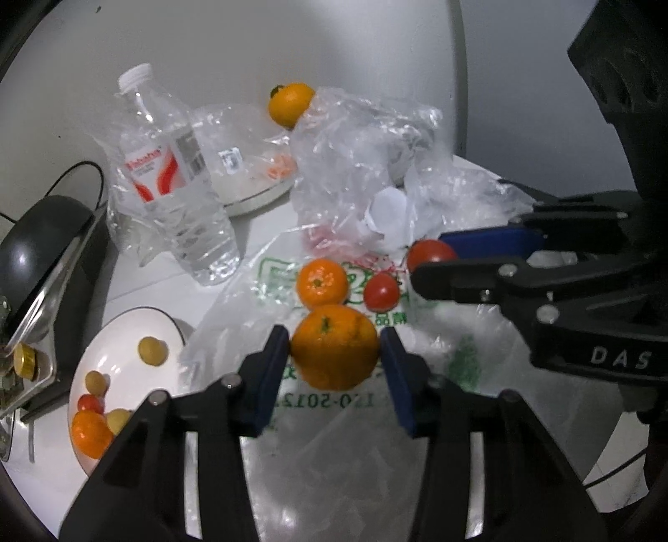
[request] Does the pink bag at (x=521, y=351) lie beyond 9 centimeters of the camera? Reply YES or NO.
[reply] not in this picture
